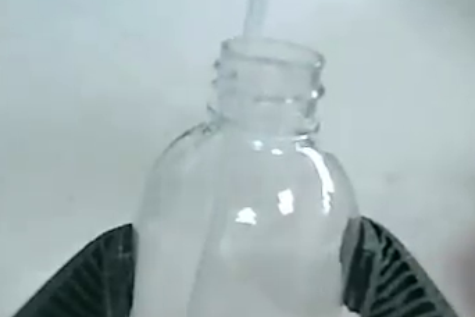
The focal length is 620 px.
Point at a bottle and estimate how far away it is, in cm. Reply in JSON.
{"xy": [246, 224], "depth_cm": 13.0}
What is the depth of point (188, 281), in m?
0.13
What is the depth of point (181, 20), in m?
0.49
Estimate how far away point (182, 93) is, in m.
0.40
